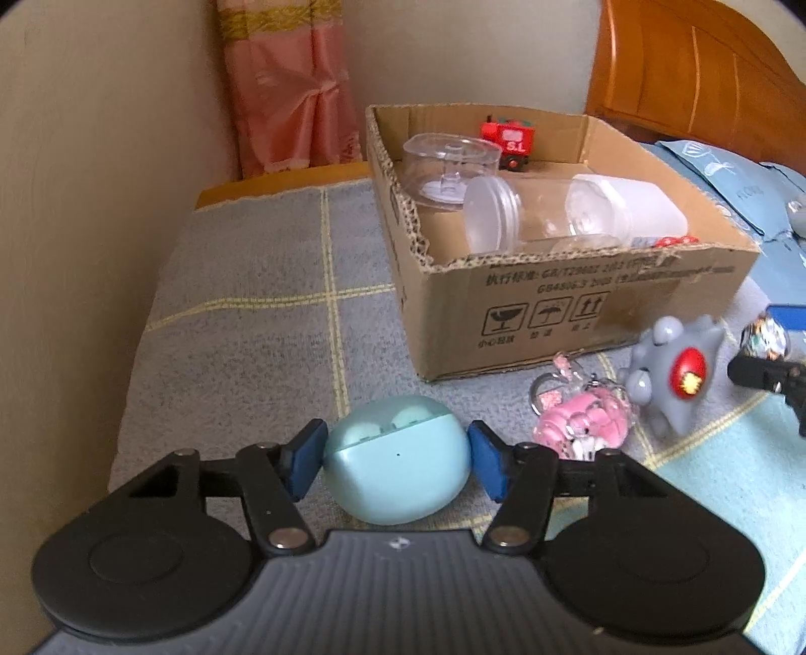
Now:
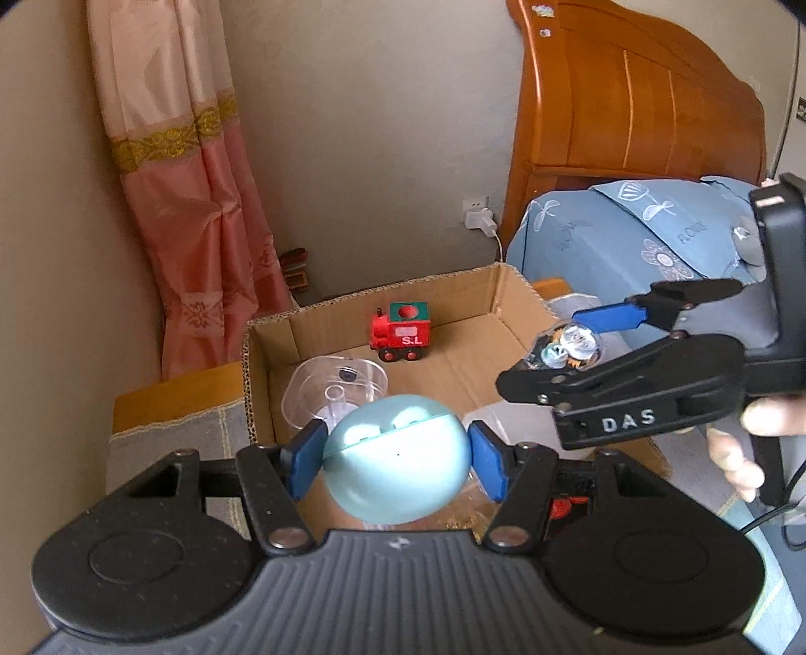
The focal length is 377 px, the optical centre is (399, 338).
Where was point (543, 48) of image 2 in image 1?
[619, 8]
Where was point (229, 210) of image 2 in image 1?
[328, 89]
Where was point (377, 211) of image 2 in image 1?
hidden
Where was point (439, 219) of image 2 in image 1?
hidden
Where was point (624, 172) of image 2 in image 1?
[689, 136]
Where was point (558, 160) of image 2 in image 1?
[629, 111]
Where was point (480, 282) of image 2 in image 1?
[572, 127]
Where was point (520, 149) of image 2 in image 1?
[594, 96]
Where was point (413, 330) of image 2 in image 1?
[519, 136]
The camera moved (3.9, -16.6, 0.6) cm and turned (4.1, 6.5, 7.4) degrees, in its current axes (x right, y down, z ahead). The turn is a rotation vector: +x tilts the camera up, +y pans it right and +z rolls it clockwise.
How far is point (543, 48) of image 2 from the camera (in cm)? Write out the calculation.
Match in image 1: (619, 8)
Lens distortion: too large to triangulate
Depth: about 64.5 cm
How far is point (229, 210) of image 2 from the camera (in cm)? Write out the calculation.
Match in image 1: (328, 89)
Lens distortion: too large to triangulate
Depth: about 55.8 cm
